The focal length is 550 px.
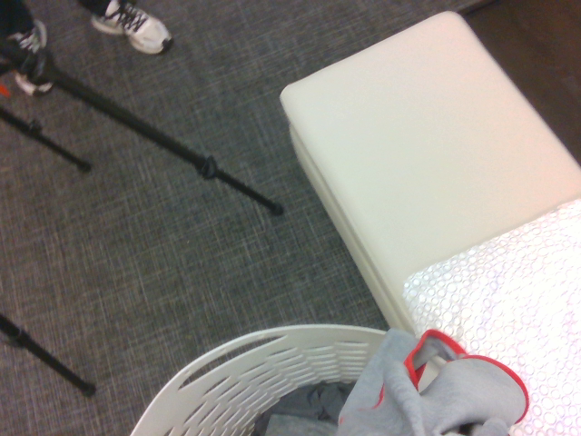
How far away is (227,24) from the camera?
167.2cm

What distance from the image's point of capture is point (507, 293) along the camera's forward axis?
2.562 ft

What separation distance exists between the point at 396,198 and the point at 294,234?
50.0 centimetres

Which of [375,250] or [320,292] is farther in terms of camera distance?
[320,292]

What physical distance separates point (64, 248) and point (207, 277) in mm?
412

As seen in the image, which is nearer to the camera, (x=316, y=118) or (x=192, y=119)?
(x=316, y=118)

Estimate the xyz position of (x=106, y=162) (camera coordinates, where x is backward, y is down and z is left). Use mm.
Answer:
(-1550, -142, 518)

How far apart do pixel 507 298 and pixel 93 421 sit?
1020 mm

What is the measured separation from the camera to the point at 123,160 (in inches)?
60.78

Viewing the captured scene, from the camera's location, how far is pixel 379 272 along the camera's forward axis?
0.90m

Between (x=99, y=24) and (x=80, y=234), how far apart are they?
69.4 cm

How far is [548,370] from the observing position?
27.64 inches

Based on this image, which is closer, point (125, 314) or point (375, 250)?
point (375, 250)

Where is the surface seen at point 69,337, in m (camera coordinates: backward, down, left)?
(-1.402, 0.315, 0.561)

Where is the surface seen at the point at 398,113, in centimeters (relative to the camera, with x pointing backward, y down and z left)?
(-98.2, -17.6, -18.9)

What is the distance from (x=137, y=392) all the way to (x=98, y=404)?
0.10 m

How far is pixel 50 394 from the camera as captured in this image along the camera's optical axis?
1.36 metres

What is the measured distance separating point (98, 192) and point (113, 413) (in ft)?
1.91

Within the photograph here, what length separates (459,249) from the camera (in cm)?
88.0

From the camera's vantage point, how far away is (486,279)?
802 mm

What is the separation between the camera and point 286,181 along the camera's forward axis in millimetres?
1452
